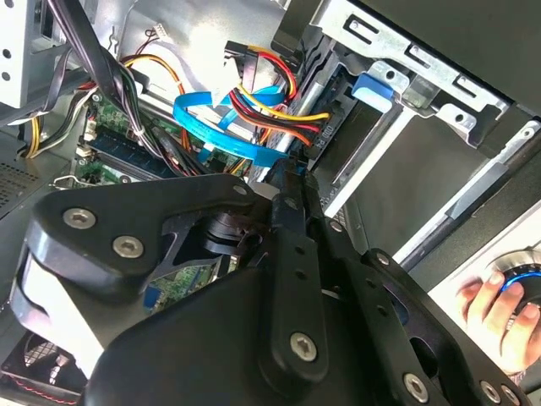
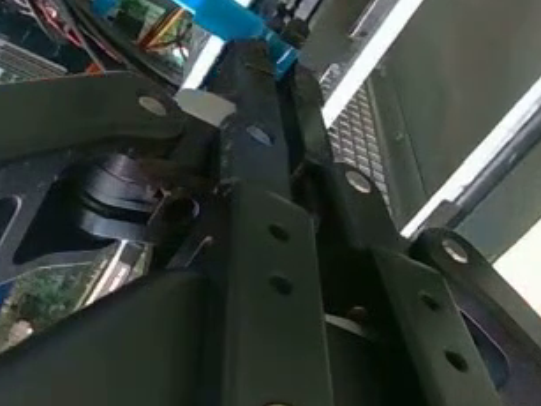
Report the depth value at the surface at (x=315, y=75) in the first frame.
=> 168 mm
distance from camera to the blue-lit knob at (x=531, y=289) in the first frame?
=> 346 mm
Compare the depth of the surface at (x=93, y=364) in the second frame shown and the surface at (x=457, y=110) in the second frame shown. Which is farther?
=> the surface at (x=457, y=110) in the second frame shown
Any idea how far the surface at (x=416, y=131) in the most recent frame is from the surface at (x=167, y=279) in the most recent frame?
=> 223 mm
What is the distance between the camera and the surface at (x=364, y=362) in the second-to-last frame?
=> 73 mm
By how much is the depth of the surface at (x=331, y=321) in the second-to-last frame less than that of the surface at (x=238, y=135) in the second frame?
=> 34 mm
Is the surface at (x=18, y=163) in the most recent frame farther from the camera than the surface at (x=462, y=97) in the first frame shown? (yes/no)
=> no
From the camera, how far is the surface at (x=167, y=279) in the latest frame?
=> 84 mm
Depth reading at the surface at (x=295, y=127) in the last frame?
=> 140 mm
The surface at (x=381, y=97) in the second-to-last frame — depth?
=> 133 mm
